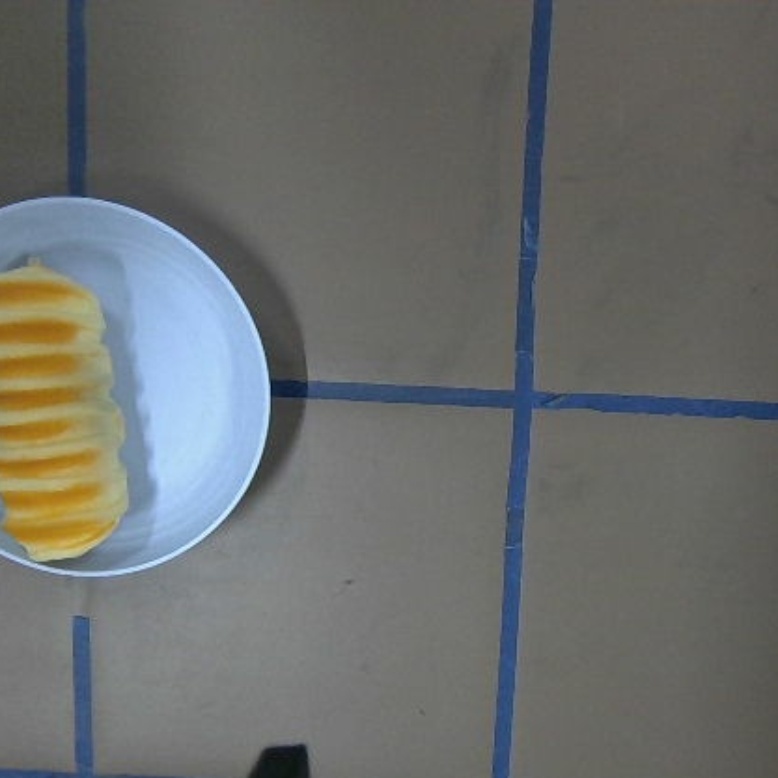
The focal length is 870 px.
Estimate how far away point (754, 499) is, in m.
0.493
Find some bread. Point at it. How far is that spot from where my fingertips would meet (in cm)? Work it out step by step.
Where the fingertips would meet: at (567, 760), depth ≈ 16.0 cm
Bread: at (51, 413), depth ≈ 43.8 cm
Ahead = object depth - fingertip depth = 43.8 - 16.0 = 27.8 cm
Right of the fingertips ≈ -24.0 cm
Down from the fingertips ≈ -7.5 cm
Straight-line distance = sqrt(ahead^2 + right^2 + down^2) = sqrt(27.8^2 + (-24.0)^2 + (-7.5)^2) = 37.5 cm
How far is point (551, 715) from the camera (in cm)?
51.0
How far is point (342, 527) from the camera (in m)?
0.493
